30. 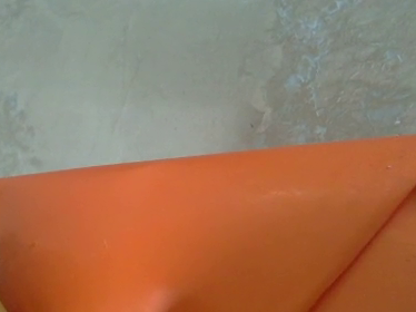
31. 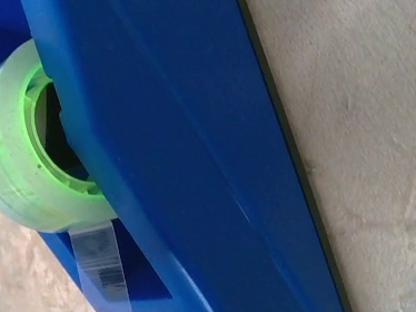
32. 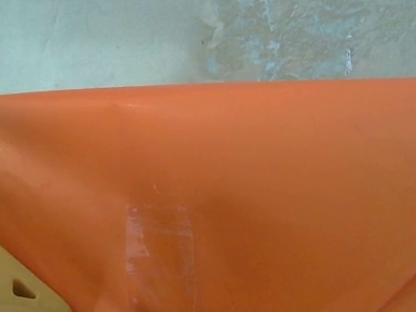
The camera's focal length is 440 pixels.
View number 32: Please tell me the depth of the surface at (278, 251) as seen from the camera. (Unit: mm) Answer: 80 millimetres
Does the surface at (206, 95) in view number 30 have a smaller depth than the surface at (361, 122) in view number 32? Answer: no
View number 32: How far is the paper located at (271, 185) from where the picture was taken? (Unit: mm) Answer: 79 millimetres
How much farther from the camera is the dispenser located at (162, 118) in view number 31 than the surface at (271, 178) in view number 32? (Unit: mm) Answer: 21 millimetres
